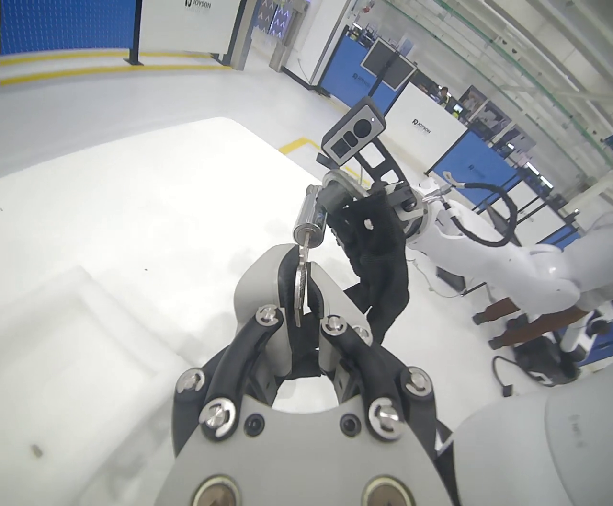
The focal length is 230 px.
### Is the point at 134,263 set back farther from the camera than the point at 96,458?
yes

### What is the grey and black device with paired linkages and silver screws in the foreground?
It is a robotic gripper with two jaws.

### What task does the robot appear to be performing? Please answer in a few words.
Manipulating a key and a metal cylinder, possibly a lock.

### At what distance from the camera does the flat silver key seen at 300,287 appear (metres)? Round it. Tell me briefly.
Depth: 0.12 m.

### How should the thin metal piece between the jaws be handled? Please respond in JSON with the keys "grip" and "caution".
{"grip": "Hold it by its flat faces with light, steady pressure.", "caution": "Avoid twisting or bending it while it is attached to or in contact with the metal cylinder."}

